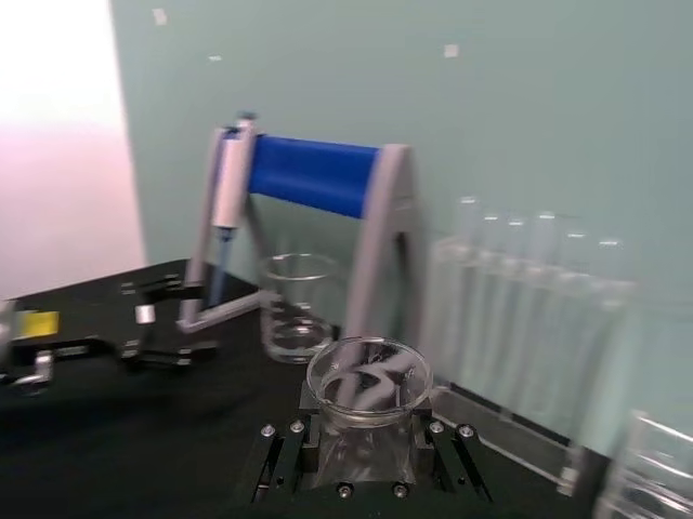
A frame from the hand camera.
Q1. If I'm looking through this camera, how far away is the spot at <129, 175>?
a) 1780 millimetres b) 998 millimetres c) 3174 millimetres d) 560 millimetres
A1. b)

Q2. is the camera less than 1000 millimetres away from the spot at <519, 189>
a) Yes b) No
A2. a)

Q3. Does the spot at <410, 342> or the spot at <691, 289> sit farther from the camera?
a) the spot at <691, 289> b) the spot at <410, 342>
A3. b)

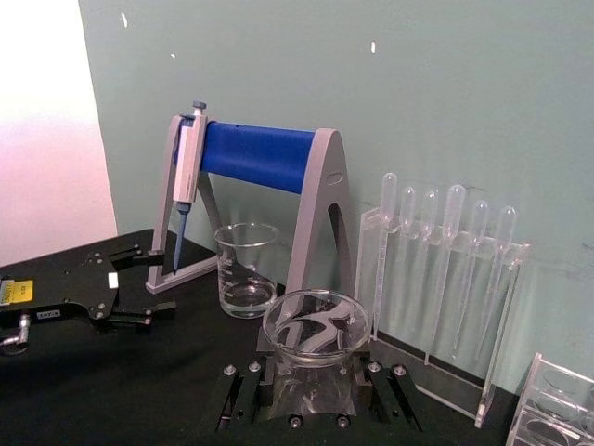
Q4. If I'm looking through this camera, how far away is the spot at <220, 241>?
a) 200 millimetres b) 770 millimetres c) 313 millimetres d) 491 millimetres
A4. d)

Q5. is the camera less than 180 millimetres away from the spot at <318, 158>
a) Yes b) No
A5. b)

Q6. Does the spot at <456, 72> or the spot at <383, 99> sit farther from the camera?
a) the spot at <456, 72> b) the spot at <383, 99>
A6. b)

